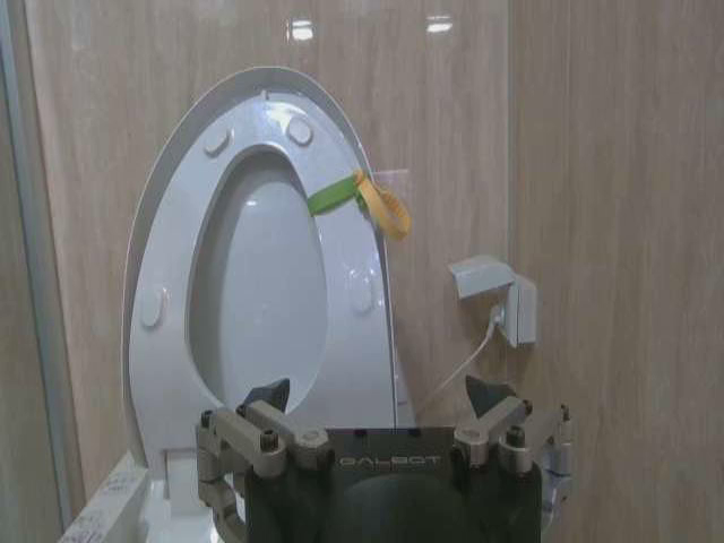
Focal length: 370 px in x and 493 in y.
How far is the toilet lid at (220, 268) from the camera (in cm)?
52.3
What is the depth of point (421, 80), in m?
0.796
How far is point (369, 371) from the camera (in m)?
0.461
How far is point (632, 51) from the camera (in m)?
0.473
